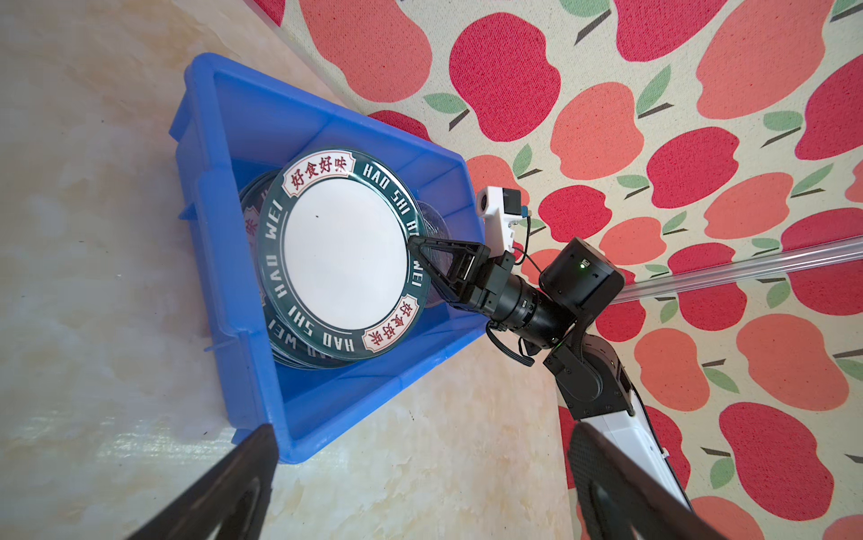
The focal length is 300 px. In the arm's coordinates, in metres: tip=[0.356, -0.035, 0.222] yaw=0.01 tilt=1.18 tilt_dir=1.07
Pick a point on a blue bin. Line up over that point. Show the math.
Blue bin: at (247, 122)
Spot straight below the gripper: (194, 435)
Offset right in the image ~ -0.043 m (measured parallel to the ground, though from here the point appears right of the landing spot)
Offset up in the image ~ 0.208 m
Image right, in the arm's axes = (cos(yaw), sin(yaw)) = (cos(0.01), sin(0.01)) = (1.000, 0.010)
Image up, in the arm's axes = (-sin(yaw), cos(yaw)) = (-0.010, 1.000)
Move = offset right * image right + offset up * image up = -0.043 * (1.000, 0.010) + 0.208 * (-0.010, 1.000) = (-0.045, 0.208) m
Target = tip + move = (0.356, -0.035) + (-0.045, 0.208) = (0.311, 0.173) m
Length of the move = sqrt((-0.045)**2 + 0.208**2) = 0.213 m
Lined up to begin with (within 0.02 m)? 0.213 >= 0.02, so no
